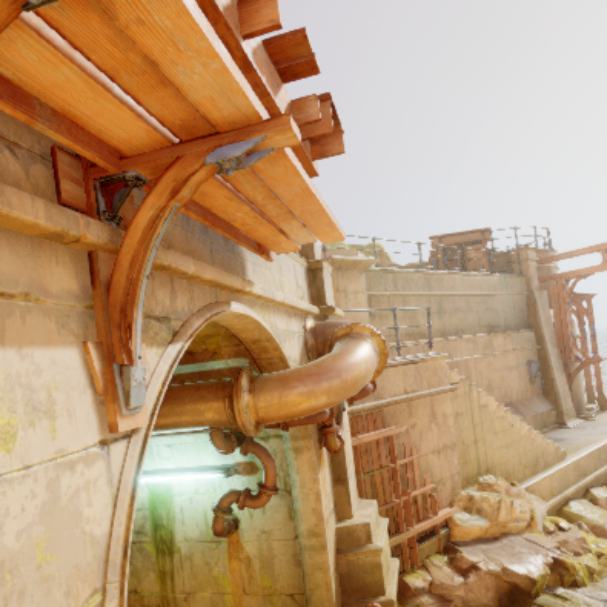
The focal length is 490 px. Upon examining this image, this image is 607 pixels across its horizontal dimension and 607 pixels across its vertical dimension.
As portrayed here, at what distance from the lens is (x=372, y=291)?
13.7 meters

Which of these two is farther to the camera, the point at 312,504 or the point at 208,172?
the point at 312,504

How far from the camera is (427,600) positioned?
7.84 m

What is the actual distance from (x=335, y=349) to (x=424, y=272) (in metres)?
10.7

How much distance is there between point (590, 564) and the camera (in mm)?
9772

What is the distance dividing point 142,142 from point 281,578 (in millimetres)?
5459

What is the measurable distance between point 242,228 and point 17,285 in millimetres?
1951

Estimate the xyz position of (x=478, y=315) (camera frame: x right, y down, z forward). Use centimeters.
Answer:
(598, 54, 1714)

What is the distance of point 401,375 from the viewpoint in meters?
9.27

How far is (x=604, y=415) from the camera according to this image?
19.8 meters

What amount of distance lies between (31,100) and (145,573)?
629 centimetres

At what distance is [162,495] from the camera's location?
6205mm

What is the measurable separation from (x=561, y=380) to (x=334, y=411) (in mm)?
16527

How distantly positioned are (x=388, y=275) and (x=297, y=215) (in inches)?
432

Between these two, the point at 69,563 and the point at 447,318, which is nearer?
the point at 69,563

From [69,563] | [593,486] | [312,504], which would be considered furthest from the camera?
[593,486]

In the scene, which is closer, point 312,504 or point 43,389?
point 43,389

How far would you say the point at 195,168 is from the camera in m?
2.23

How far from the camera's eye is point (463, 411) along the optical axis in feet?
34.6

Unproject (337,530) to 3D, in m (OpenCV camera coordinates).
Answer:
(0.46, 3.09, 6.32)

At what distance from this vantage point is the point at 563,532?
10980 mm

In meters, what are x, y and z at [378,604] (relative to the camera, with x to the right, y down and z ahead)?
(0.99, 3.93, 5.98)

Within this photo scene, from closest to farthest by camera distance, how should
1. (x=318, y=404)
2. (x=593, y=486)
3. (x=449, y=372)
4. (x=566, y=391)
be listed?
(x=318, y=404)
(x=449, y=372)
(x=593, y=486)
(x=566, y=391)
